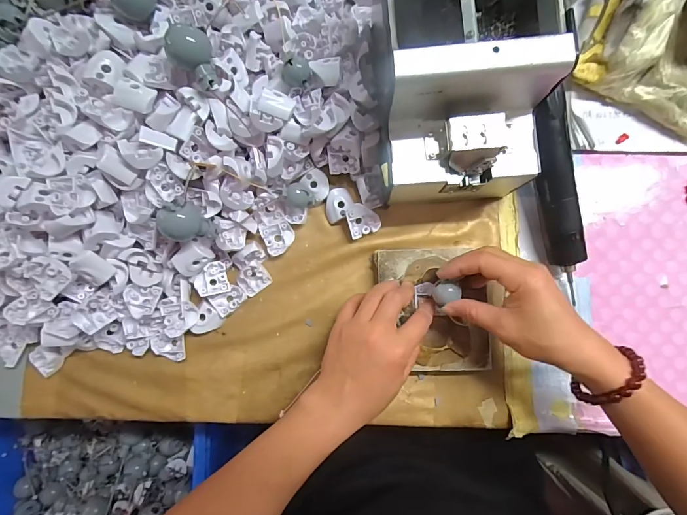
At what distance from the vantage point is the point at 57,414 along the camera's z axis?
0.38m

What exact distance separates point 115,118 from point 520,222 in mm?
399

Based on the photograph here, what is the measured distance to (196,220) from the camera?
0.34 m

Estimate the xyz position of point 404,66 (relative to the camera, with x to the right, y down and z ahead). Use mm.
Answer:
(42, -132, 254)

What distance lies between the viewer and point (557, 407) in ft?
1.18

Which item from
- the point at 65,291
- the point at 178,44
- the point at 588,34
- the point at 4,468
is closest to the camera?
the point at 178,44

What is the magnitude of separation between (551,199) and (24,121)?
494 millimetres

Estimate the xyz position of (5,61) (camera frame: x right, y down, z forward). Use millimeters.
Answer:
(-303, -176, 330)

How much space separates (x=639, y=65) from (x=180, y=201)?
44.5 cm

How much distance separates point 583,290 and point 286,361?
0.31m

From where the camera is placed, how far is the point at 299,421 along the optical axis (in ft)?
0.94

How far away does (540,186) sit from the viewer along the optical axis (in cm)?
35.5

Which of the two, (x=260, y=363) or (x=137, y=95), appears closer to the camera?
(x=137, y=95)

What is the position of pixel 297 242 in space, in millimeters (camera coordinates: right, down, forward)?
(-48, -15, 387)

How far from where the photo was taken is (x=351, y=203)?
381mm

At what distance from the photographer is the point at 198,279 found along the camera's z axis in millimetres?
372

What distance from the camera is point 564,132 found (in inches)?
13.45

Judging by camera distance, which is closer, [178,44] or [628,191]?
[178,44]

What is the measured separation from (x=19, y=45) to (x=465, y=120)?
0.40 meters

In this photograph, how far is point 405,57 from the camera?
25.4 cm

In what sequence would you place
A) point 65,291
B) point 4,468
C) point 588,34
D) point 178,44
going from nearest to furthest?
1. point 178,44
2. point 65,291
3. point 588,34
4. point 4,468

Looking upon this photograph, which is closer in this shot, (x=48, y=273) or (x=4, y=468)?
(x=48, y=273)

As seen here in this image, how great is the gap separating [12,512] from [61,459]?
4.47 inches
